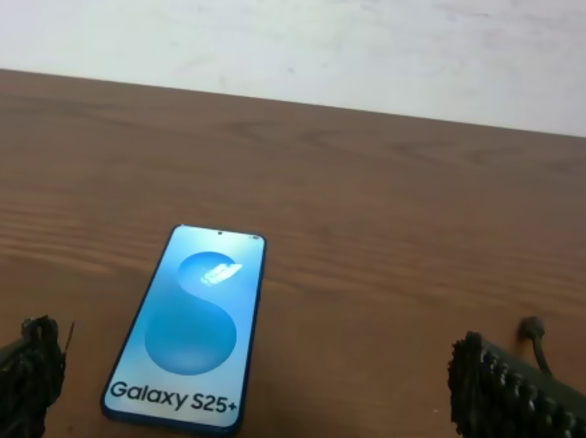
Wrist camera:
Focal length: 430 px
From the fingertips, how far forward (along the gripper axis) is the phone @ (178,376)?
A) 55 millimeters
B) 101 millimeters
B
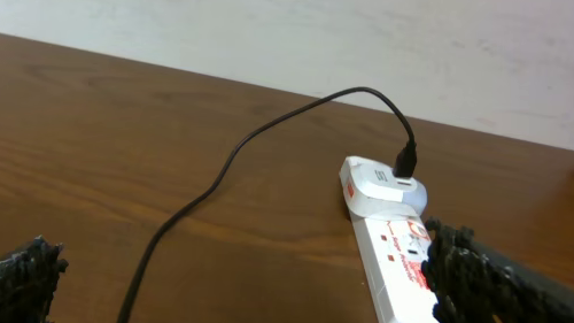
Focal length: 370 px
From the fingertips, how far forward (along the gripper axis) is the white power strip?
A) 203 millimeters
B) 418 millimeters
A
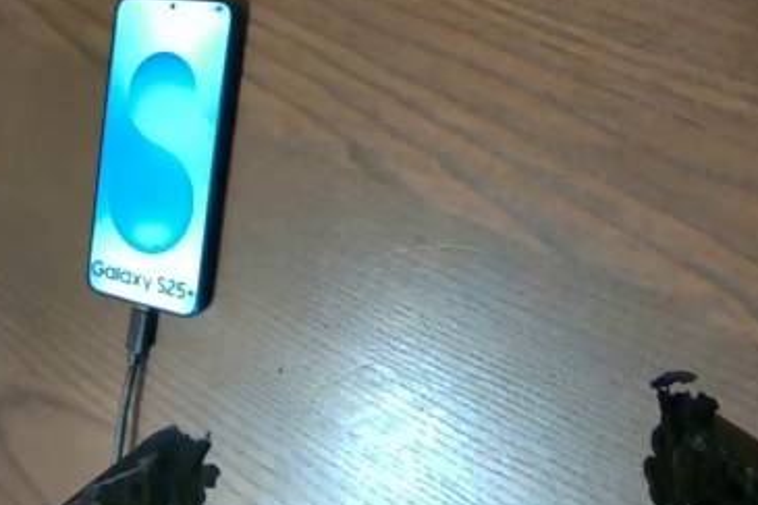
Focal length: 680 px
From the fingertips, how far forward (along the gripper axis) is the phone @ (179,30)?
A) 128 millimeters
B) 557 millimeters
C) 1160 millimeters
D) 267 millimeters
D
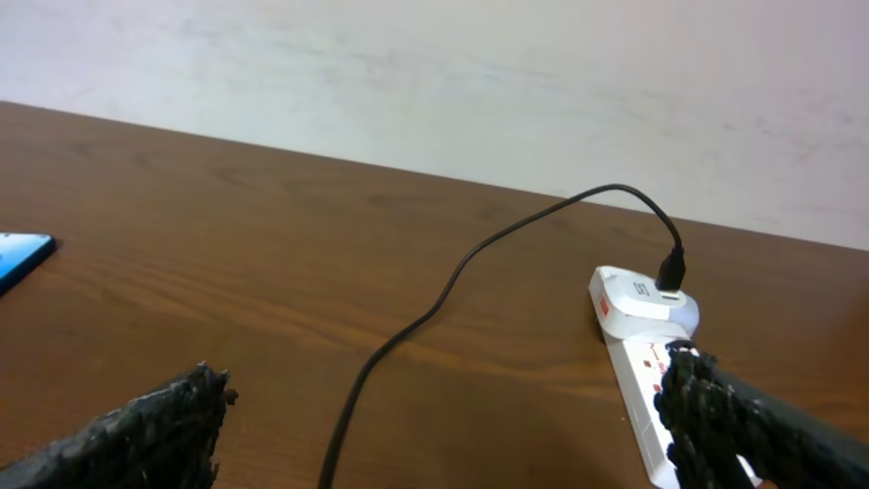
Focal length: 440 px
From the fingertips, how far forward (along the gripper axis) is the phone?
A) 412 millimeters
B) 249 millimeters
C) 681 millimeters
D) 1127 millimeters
B
